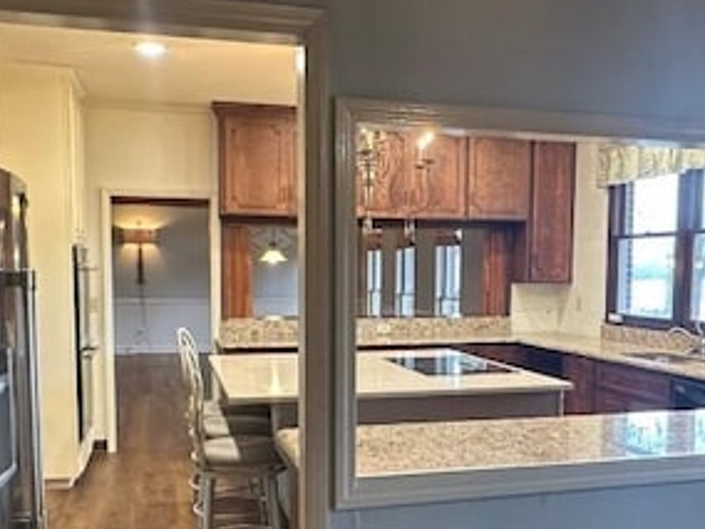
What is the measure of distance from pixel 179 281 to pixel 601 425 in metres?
11.1

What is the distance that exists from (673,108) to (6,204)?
77.4 inches

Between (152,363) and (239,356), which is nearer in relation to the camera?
(239,356)

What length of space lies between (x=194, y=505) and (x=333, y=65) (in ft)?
11.8

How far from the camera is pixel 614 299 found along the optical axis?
6.24 meters

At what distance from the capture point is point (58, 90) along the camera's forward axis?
19.5 ft

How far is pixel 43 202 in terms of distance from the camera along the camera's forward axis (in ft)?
19.4

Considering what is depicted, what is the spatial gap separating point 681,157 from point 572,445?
9.94 feet

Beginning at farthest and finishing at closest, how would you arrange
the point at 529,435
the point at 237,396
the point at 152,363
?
the point at 152,363 → the point at 237,396 → the point at 529,435

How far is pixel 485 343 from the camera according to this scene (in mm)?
6706

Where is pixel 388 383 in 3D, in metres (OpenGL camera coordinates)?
(0.18, -0.59, -4.12)

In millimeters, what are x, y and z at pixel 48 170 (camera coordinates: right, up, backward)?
(-1997, 602, -5962)

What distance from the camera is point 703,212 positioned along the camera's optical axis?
5.27m

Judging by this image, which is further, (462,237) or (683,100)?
(462,237)

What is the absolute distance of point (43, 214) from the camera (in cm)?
591

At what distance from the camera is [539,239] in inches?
264

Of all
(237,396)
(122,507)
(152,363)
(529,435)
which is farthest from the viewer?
(152,363)

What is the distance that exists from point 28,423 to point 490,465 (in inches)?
60.1

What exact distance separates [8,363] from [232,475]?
5.42 feet

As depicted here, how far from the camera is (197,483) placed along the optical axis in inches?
195

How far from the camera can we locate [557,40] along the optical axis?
7.64ft

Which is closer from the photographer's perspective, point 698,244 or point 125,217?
point 698,244

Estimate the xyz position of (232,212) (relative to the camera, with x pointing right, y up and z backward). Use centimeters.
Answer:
(-90, 38, -672)
